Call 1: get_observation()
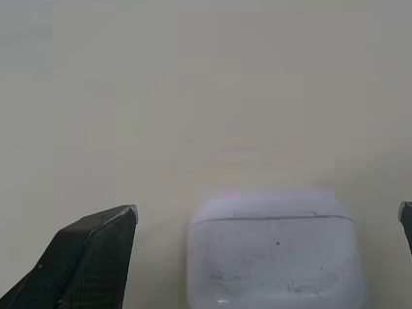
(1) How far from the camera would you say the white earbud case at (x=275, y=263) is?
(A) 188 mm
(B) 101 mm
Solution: B
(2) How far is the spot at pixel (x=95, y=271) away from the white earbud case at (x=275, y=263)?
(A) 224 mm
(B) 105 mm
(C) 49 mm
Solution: C
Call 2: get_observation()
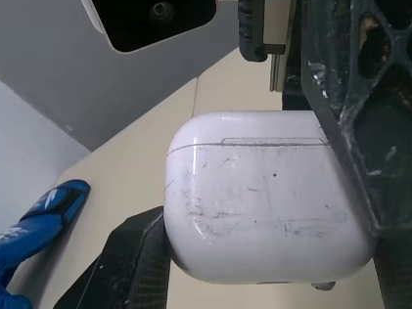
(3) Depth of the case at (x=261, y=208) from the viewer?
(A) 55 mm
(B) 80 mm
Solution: B
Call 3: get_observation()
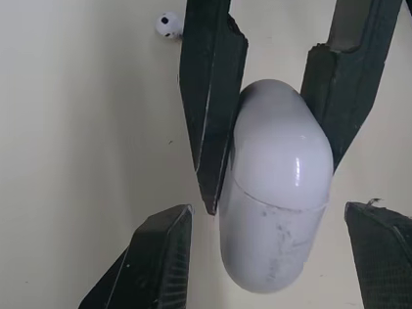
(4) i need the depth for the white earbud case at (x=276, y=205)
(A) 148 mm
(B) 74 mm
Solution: B
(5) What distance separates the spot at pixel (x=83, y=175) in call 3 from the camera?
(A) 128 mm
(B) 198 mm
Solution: B
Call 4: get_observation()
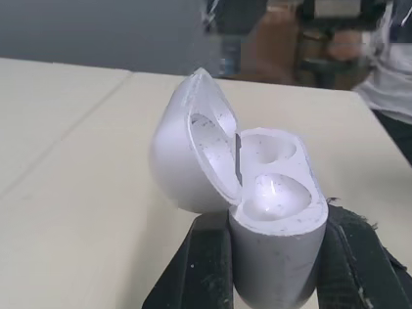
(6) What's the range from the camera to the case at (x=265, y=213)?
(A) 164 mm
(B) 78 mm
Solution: B
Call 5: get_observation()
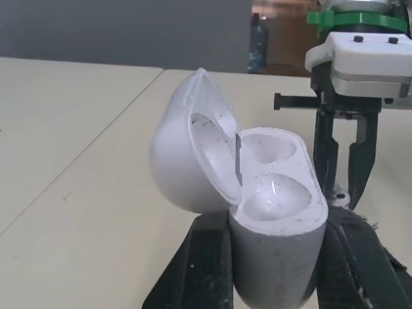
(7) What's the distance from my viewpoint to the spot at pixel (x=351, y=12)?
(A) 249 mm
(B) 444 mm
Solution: A
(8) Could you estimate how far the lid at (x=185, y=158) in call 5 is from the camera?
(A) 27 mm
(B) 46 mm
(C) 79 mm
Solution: C
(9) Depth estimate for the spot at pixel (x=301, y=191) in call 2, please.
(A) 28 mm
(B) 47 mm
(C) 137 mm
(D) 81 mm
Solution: D
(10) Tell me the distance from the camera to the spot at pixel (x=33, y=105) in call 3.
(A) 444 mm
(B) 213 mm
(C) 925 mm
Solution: B
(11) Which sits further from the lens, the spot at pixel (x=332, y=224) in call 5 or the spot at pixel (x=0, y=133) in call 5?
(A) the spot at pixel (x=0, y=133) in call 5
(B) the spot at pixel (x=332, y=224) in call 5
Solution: A
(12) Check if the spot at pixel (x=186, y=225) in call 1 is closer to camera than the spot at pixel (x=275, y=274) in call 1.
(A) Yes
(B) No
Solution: B
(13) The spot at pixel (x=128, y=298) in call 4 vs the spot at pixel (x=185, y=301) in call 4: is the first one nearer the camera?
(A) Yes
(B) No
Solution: B
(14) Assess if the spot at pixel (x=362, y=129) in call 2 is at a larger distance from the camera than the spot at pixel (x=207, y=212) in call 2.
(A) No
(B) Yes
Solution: A
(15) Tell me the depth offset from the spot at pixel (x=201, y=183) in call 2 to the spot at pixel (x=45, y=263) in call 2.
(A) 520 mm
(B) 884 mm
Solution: A
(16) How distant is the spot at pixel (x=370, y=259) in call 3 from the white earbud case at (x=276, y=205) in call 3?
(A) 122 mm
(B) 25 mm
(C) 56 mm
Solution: B
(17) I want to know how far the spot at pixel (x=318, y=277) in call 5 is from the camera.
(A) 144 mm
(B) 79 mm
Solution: B
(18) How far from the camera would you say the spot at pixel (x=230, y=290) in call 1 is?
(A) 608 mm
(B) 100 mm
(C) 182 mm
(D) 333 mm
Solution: B
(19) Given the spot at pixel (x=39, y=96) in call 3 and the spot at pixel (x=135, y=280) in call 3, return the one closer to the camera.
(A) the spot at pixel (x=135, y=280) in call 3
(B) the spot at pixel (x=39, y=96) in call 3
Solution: A
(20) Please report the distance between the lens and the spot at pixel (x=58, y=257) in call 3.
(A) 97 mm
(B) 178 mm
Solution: B
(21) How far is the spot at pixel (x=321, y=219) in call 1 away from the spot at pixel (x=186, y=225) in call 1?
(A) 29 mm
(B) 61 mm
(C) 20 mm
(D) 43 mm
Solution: D
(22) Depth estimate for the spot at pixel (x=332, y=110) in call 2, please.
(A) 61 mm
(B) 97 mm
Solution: A
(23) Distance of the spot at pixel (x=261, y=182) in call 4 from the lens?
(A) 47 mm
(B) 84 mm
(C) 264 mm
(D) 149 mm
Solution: B
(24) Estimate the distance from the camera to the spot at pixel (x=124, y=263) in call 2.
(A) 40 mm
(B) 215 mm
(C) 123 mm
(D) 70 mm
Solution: D
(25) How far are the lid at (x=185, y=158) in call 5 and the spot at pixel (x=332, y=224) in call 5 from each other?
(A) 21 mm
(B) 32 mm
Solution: B
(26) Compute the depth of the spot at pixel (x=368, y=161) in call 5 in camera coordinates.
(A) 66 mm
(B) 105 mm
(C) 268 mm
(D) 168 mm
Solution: C
